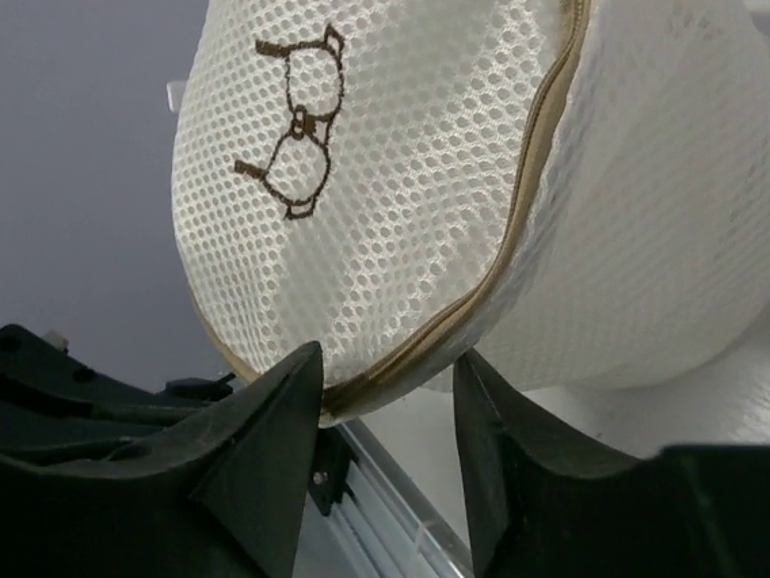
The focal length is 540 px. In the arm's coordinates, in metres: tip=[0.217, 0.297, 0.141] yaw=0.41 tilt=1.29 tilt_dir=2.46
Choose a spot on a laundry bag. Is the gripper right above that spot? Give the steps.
Laundry bag: at (540, 167)
Going straight down, the gripper lands at: (386, 356)
Offset right in the picture ≈ 0.051 m
Offset up in the picture ≈ 0.040 m
Picture right, in the arm's axes = (cos(yaw), sin(yaw)) = (cos(0.41), sin(0.41)) = (0.917, 0.399)
Picture up, in the arm's axes = (-sin(yaw), cos(yaw)) = (-0.399, 0.917)
Move = offset right × picture right + offset up × picture up = 0.051 × (0.917, 0.399) + 0.040 × (-0.399, 0.917) = (0.031, 0.057) m
Target = tip + move = (0.217, 0.297) + (0.031, 0.057) = (0.248, 0.354) m
Length of the move = √(0.031² + 0.057²) = 0.065 m
Lined up (within 0.02 m)? 0.065 ≥ 0.02, so no
